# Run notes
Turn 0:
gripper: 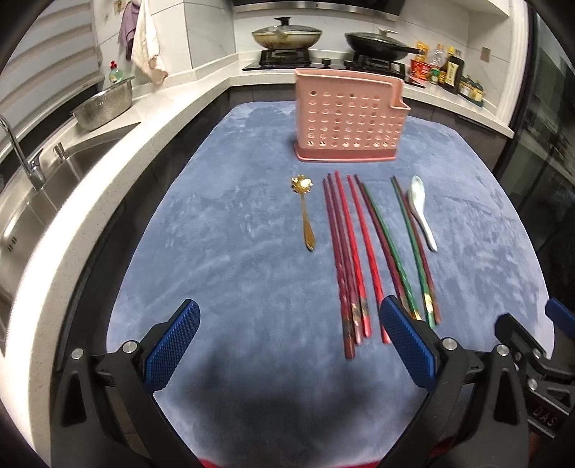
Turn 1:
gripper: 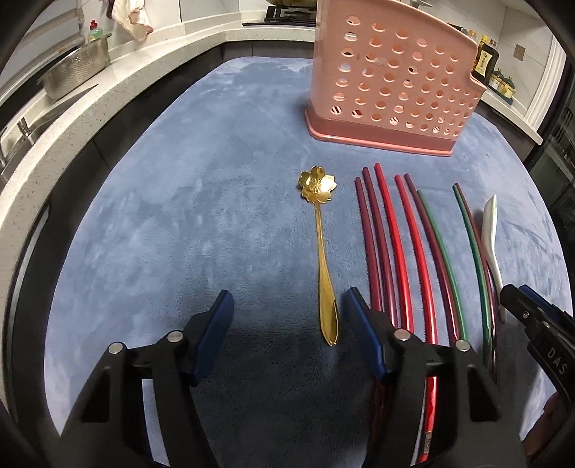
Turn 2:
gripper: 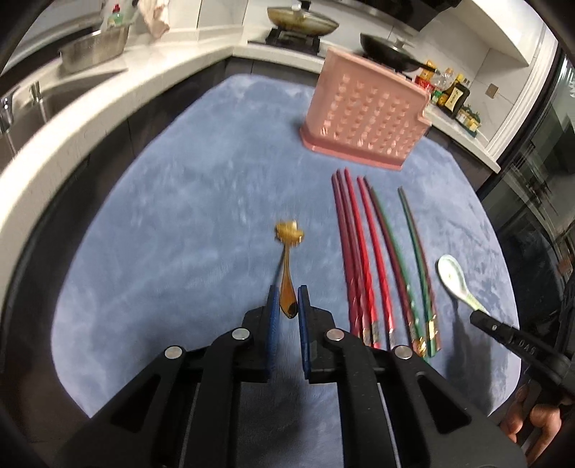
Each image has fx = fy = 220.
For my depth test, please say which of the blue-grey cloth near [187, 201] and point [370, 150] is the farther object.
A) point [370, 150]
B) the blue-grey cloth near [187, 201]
A) point [370, 150]
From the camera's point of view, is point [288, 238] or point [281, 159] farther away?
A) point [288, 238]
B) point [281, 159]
B) point [281, 159]
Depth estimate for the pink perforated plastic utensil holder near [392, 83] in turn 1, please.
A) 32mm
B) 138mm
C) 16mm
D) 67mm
B) 138mm
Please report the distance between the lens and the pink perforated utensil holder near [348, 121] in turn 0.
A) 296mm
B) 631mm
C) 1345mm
A) 296mm
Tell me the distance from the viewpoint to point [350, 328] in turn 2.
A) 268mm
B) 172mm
B) 172mm
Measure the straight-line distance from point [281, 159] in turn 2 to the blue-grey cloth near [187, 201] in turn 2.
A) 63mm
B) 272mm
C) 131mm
C) 131mm
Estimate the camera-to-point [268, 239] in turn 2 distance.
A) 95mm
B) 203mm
B) 203mm
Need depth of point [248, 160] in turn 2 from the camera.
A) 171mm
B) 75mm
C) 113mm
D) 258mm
D) 258mm
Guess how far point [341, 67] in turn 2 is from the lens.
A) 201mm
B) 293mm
A) 201mm
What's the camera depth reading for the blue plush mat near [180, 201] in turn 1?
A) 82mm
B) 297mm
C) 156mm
C) 156mm
